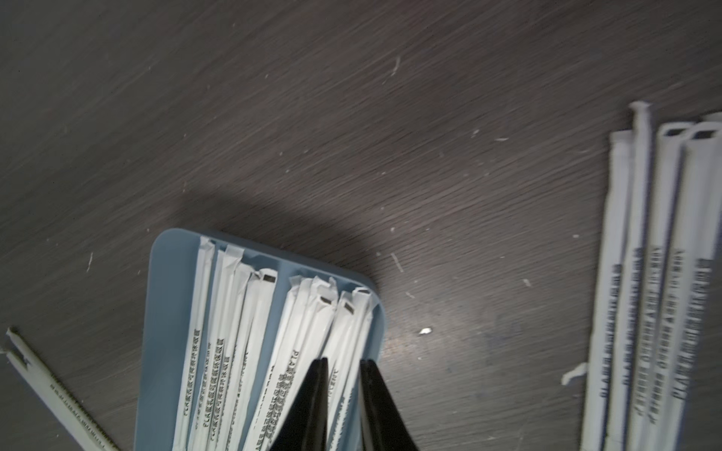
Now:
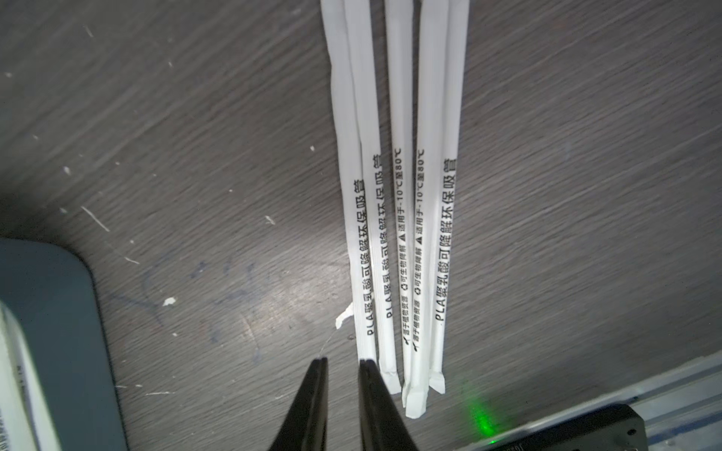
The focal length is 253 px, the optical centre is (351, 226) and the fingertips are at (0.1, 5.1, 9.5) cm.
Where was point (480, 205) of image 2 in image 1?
out of view
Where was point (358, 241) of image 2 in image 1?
[607, 311]
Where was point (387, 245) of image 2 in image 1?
[635, 317]
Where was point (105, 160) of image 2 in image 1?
[419, 226]
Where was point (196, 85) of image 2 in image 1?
[500, 188]
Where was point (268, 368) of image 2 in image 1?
[488, 408]
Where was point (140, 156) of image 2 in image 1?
[444, 226]
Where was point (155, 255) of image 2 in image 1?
[428, 294]
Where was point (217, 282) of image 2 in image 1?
[469, 323]
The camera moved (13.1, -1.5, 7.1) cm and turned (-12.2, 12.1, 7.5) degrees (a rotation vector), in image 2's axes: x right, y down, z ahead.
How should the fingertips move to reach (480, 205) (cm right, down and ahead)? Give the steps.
In image 1: out of view, so can't triangulate
Estimated depth ~ 13.5 cm
Right of the camera = (x - centre x) * depth / focal length = (480 - 351) * 13.5 / 253 = 6.9 cm
Down from the camera = (y - centre y) * depth / focal length = (205 - 226) * 13.5 / 253 = -1.1 cm
From the fingertips = (right, down, depth) - fingertips = (6.9, -1.1, 13.5) - (0.1, 5.1, 9.5) = (6.8, -6.2, 4.0) cm
Between the fingers? no
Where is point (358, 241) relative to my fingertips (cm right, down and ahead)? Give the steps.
In image 1: (607, 311)
Lens distortion: small
Without the rotation = (607, 311) rotated by (12.2, -12.1, -7.5) degrees = (515, 221)
Disparity in x = 515 - 358 = 157 px
Pixels from centre = 515 - 351 = 164 px
Depth = (focal length * move right - pixels from centre * move ahead) / disparity = (253 * 13.1 - 164 * 7.1) / 157 = (3314.3 - 1164.4) / 157 = 2149.9 / 157 = 13.7 cm
Right of the camera = (x - centre x) * depth / focal length = (358 - 351) * 13.7 / 253 = 0.4 cm
Down from the camera = (y - centre y) * depth / focal length = (241 - 226) * 13.7 / 253 = 0.8 cm
From the fingertips = (right, down, depth) - fingertips = (0.4, 0.8, 13.7) - (0.1, 5.1, 9.5) = (0.3, -4.3, 4.2) cm
Between the fingers? no
